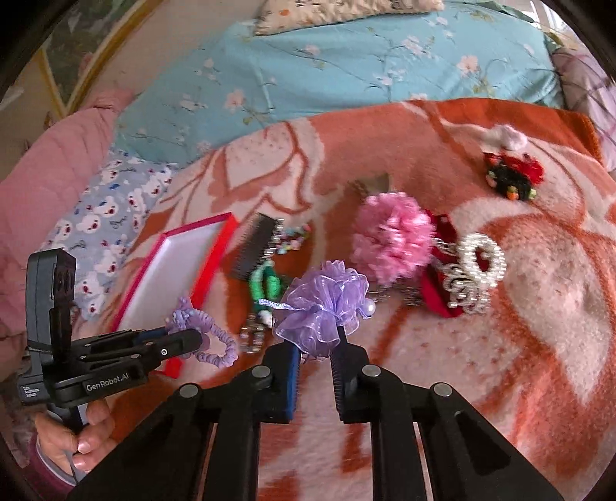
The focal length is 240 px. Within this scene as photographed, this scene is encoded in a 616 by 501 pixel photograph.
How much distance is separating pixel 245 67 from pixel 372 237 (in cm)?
51.8

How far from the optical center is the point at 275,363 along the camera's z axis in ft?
0.28

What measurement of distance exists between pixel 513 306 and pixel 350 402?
181mm

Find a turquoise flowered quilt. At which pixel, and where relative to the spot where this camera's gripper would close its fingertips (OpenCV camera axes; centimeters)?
(346,73), offset (7.5, -46.5, 27.4)

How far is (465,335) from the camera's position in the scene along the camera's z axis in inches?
5.97

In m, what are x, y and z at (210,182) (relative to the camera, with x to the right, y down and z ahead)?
(-0.260, -0.207, 0.541)

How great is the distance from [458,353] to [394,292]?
3.49 inches

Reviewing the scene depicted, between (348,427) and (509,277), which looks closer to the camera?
(348,427)

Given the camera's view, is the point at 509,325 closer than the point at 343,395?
No

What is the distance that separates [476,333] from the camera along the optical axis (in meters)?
0.15

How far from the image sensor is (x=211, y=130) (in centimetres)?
53.9

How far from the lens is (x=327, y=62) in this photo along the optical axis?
389 millimetres

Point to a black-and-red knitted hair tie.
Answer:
(514, 177)

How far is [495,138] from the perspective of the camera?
28.7 cm

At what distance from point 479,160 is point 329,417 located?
14.96 inches

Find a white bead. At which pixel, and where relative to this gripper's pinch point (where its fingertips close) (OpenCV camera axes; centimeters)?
[368, 308], offset (3.1, -1.1, 0.3)

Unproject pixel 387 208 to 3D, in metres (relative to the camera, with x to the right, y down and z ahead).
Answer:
(0.073, -0.053, 0.218)

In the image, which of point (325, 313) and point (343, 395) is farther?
point (325, 313)

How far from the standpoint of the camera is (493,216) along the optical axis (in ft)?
0.69

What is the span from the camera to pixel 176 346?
0.16 meters
